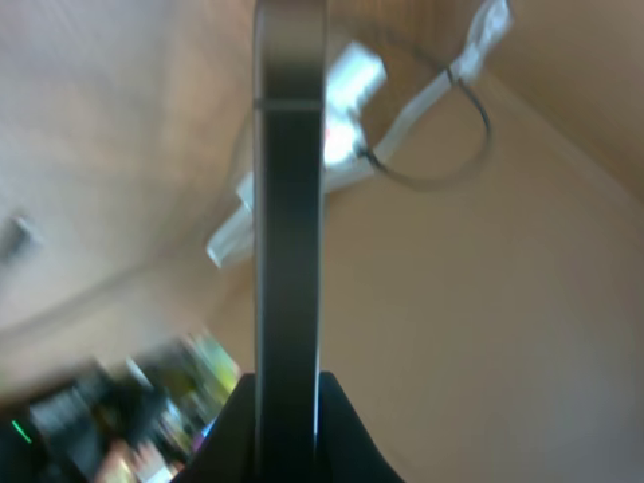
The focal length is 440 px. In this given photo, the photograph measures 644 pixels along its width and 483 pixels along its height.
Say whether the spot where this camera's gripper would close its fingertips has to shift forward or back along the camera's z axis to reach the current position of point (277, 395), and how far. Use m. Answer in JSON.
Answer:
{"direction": "back", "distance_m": 0.034}

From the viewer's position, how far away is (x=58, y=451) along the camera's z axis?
47.9cm

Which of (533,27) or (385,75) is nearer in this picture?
(385,75)

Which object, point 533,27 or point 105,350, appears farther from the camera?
point 533,27

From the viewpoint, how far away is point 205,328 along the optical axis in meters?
0.967

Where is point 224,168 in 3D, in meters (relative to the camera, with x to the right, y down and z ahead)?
(-0.096, -0.072, 0.423)

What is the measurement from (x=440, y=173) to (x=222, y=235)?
477 mm

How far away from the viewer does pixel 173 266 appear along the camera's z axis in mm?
525

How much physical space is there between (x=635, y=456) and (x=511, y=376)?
0.770ft

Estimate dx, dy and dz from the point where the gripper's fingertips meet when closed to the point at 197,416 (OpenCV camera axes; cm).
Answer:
(-66.6, 91.5, 220.4)

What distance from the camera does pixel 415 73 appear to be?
0.638 metres

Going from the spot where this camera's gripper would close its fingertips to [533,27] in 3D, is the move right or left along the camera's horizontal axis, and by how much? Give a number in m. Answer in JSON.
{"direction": "right", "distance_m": 0.298}

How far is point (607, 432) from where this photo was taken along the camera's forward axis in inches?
31.66

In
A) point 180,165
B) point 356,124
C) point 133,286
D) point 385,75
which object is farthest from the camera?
point 385,75

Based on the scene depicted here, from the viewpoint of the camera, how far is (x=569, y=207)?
31.51 inches

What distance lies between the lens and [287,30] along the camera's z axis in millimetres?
53

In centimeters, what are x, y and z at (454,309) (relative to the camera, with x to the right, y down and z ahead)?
(25.0, 12.9, 85.0)

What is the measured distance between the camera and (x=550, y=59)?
65.2 centimetres

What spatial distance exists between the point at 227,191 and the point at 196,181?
70 millimetres

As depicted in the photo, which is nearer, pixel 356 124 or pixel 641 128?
pixel 356 124

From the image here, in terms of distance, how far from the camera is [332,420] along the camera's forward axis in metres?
0.070

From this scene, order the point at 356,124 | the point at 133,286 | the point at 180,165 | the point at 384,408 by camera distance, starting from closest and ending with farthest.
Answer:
the point at 180,165 → the point at 356,124 → the point at 133,286 → the point at 384,408

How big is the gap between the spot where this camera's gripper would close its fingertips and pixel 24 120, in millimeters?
208

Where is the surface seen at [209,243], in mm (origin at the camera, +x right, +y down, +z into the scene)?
(-145, 3, 553)

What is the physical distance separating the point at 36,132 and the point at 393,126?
2.139ft

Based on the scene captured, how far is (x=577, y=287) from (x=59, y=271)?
0.811 meters

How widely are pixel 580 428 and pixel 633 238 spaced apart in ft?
1.151
